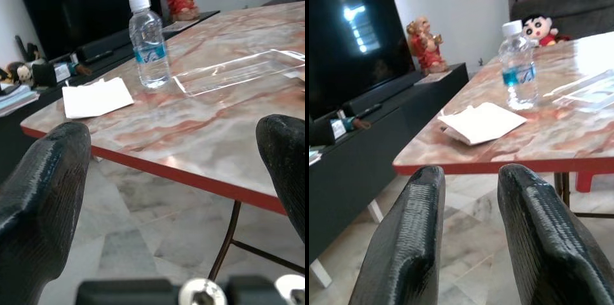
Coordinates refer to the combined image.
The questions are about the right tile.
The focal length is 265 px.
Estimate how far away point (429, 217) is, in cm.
6.3
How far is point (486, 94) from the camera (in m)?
0.614
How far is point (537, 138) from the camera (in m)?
0.353
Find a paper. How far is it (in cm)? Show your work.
Pixel: (480, 122)
Edges: (445, 133), (513, 113)
Size in the image = √((513 − 445)² + (133 − 113)²) = 71 px
Physical size ≈ 11.2 cm
Distance from the camera = focal length × physical size / size in the image = 265 × 11.2 / 71 = 41.8 cm
